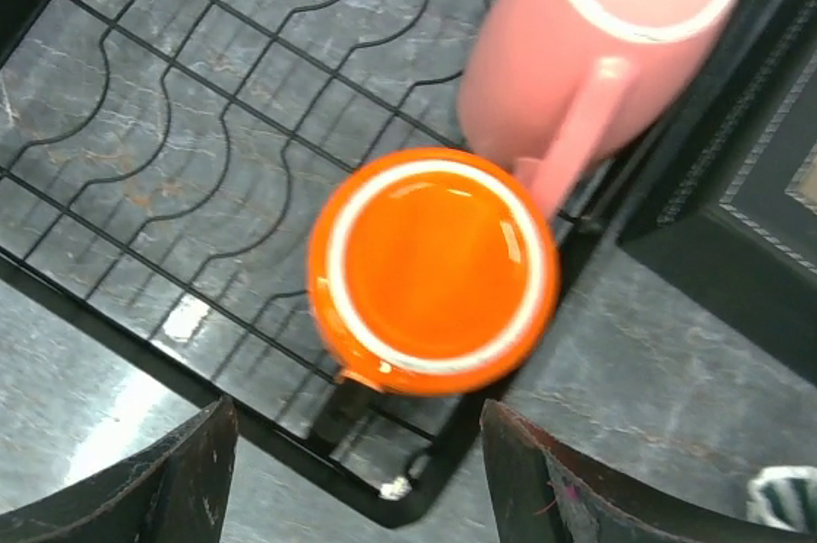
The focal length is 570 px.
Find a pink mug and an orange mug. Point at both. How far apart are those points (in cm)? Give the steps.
Pink mug: pixel (578, 64), depth ≈ 18.0 cm
Orange mug: pixel (434, 264), depth ≈ 18.8 cm
Gap in the image plane ≈ 7.7 cm
Depth gap = 18.8 - 18.0 = 0.8 cm
Distance = √(gap in the image plane² + depth gap²) = √(7.7² + 0.8²) = 7.7 cm
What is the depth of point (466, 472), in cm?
29.0
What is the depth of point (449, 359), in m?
0.184
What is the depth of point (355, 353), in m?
0.185
